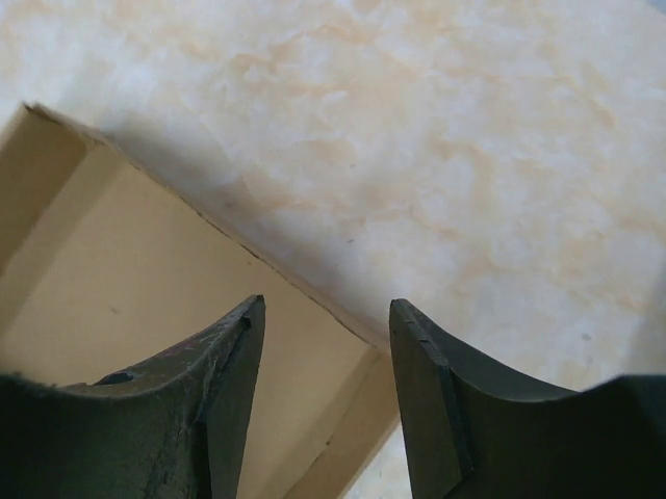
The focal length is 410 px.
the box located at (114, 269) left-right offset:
Left: 0.146 meters
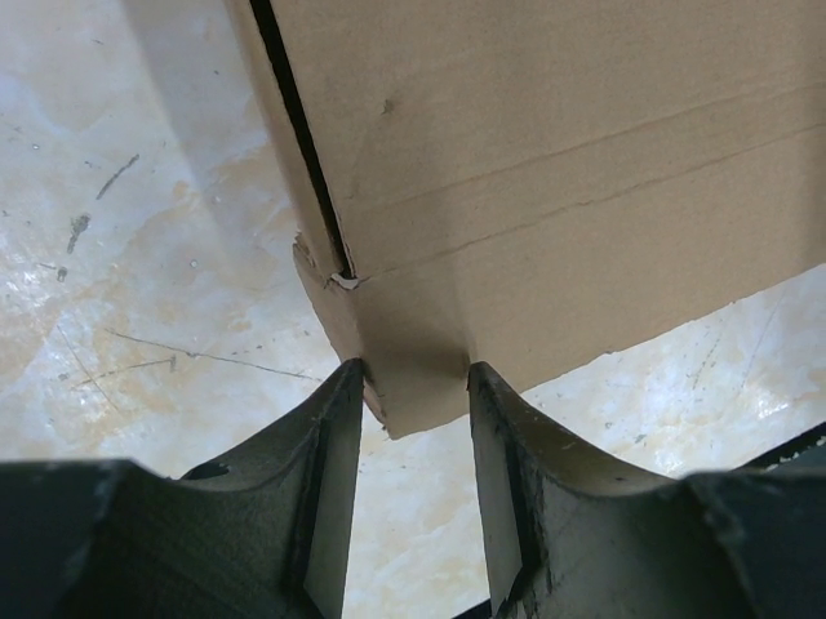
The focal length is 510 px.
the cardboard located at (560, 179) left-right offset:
Right: 0.036 meters
